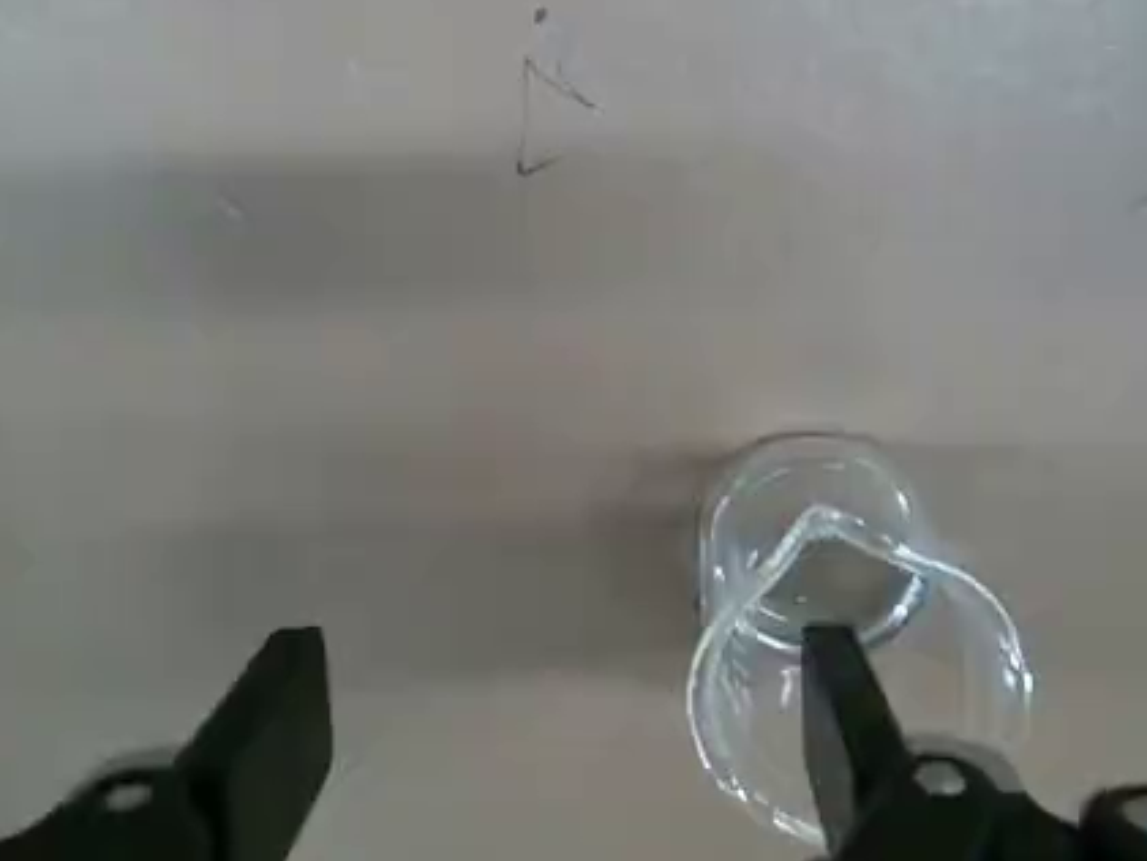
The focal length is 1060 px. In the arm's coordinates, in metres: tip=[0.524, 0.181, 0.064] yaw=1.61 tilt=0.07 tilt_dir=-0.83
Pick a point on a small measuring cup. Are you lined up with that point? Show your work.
Small measuring cup: at (946, 677)
Spot straight below the gripper: (605, 505)
Offset right in the picture ≈ 0.070 m
Offset up in the picture ≈ -0.037 m
Picture right, in the arm's axes = (cos(yaw), sin(yaw)) = (cos(1.61), sin(1.61)) = (-0.039, 0.999)
Picture up, in the arm's axes = (-sin(yaw), cos(yaw)) = (-0.999, -0.039)
Move = offset right × picture right + offset up × picture up = 0.070 × (-0.039, 0.999) + (-0.037) × (-0.999, -0.039) = (0.034, 0.071) m
Goal = tip + move = (0.524, 0.181) + (0.034, 0.071) = (0.558, 0.252) m
Length of the move = √(0.034² + 0.071²) = 0.079 m
Lined up (within 0.02 m)? 0.079 ≥ 0.02, so no
